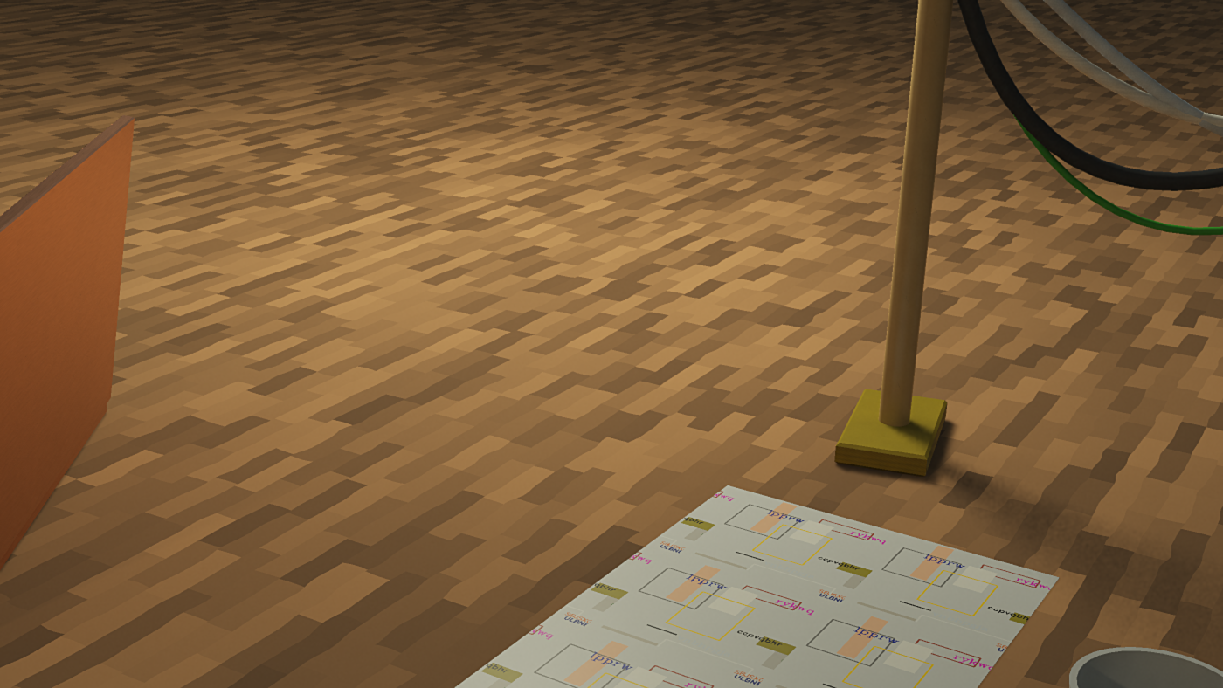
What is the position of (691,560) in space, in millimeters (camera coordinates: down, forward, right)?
(122, 880, 45)

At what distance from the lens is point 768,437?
1.051 metres

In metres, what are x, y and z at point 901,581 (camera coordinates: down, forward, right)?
(0.132, 0.864, 0.161)

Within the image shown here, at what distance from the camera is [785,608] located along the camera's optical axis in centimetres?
83.2

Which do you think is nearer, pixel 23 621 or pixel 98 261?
pixel 23 621

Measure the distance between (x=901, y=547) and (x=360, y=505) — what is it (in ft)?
1.053

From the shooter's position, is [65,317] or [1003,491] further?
[1003,491]

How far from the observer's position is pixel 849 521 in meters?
0.933

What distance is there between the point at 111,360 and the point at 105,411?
3.6 cm

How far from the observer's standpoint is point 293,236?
1.475m

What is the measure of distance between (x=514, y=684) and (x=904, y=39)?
2224 mm

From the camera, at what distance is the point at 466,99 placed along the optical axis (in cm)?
213.7

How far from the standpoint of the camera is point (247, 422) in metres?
1.048

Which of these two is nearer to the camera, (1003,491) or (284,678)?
(284,678)

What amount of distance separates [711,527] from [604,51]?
1.736 meters

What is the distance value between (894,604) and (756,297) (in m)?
0.534

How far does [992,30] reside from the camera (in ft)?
9.589

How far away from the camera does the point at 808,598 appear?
2.765 ft

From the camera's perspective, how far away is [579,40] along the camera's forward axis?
2.656m

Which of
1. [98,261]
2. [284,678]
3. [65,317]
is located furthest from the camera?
[98,261]

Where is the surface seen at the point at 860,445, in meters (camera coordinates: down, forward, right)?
(0.066, 1.005, 0.160)

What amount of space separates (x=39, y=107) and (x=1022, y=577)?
1.539m

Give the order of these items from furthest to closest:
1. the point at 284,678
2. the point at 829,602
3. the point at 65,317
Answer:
the point at 65,317
the point at 829,602
the point at 284,678
